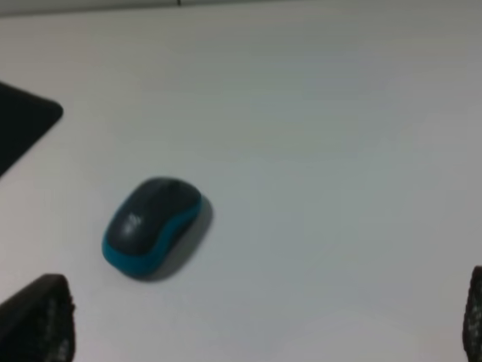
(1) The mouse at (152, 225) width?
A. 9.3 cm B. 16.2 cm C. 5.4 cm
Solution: C. 5.4 cm
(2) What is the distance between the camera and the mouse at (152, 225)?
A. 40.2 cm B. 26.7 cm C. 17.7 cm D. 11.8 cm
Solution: A. 40.2 cm
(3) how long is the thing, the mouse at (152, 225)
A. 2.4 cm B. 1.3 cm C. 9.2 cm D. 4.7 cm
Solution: C. 9.2 cm
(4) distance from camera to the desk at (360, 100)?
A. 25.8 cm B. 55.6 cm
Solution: B. 55.6 cm
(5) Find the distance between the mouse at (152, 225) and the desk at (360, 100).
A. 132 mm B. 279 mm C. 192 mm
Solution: B. 279 mm
